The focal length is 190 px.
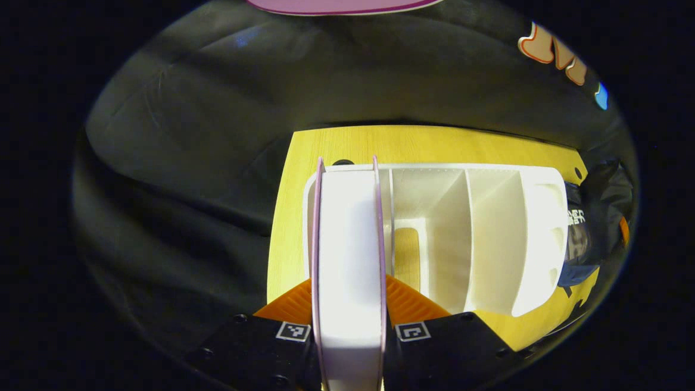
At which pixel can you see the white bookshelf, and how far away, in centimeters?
(495, 229), 20.2 centimeters

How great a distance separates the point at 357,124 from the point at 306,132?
0.387ft

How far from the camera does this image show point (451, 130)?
1.290ft

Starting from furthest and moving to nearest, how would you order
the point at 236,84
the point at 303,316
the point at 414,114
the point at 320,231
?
1. the point at 414,114
2. the point at 236,84
3. the point at 320,231
4. the point at 303,316

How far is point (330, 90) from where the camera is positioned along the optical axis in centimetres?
27.6

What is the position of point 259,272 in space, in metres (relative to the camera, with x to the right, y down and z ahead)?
(-0.249, 0.243, 0.454)

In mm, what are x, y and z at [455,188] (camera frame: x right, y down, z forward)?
(121, -9, 190)

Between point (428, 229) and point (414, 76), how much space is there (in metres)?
0.29

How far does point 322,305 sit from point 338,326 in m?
0.02

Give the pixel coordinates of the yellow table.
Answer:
(340, 143)

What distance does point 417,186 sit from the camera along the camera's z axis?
204 mm

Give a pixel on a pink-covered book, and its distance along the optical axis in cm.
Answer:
(348,265), 10.5 cm

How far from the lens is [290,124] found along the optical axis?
37.2 cm

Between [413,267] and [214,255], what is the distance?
51.2 cm

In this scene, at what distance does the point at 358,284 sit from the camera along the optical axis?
98 millimetres

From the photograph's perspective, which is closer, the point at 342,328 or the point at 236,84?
the point at 342,328

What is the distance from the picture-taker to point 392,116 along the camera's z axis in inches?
13.98

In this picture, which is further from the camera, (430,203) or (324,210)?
(430,203)

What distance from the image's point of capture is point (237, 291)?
41.4 centimetres

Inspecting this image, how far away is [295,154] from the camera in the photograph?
38.9 centimetres
